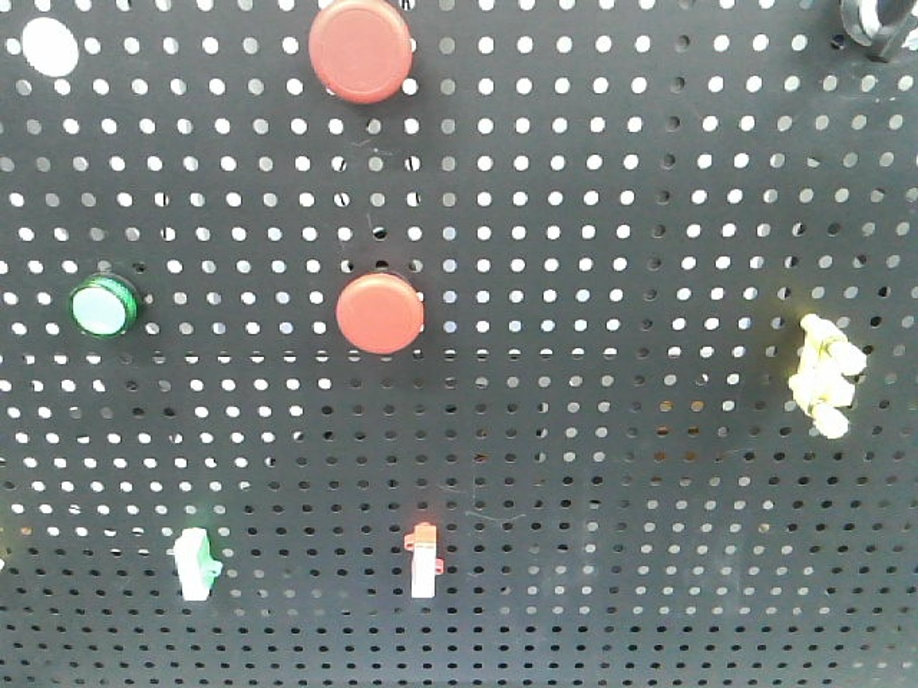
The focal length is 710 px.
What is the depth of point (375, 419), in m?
0.364
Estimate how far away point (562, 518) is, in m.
0.394
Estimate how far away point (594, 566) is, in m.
0.411
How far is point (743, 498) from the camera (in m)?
0.389
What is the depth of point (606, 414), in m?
0.364
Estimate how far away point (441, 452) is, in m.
0.374
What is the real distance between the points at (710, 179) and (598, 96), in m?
0.063
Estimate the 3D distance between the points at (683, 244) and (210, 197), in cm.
21.4
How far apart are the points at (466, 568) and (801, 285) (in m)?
0.235
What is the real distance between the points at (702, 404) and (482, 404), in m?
0.113
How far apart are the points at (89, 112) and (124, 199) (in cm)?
3.8
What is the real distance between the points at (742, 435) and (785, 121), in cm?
16.0
